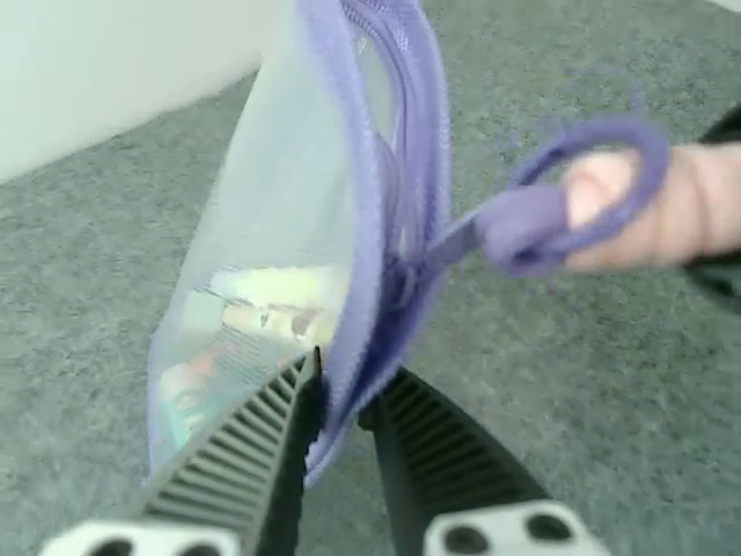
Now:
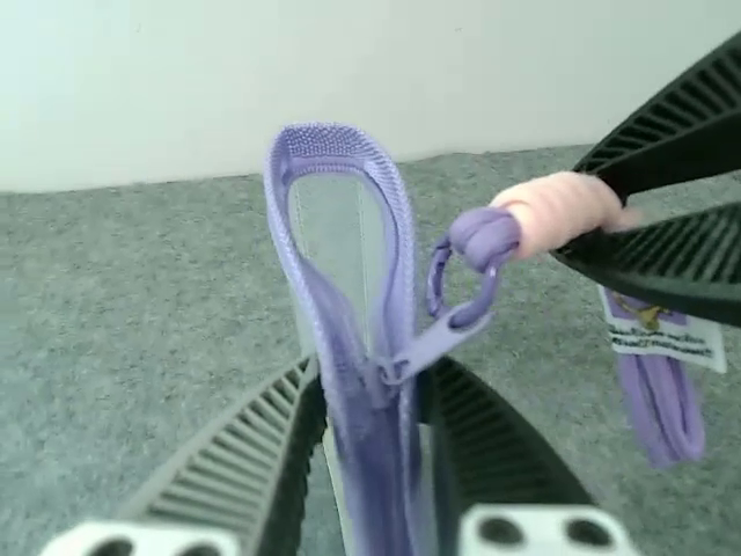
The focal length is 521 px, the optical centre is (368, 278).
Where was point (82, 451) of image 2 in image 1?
out of view
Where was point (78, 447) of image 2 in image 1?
out of view
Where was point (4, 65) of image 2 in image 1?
out of view
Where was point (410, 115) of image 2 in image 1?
[187, 36]
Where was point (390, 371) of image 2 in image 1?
moved
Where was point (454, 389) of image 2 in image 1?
on the gripper
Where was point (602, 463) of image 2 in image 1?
[526, 390]
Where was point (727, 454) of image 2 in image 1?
[660, 321]
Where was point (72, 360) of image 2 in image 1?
out of view
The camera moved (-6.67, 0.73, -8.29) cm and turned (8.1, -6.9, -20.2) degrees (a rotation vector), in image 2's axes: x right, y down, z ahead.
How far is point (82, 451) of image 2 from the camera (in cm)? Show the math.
Match in image 1: out of view, so can't triangulate
Depth by eye ≈ 29.5 cm
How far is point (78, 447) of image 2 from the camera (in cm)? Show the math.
Match in image 1: out of view, so can't triangulate
Depth by eye ≈ 29.6 cm
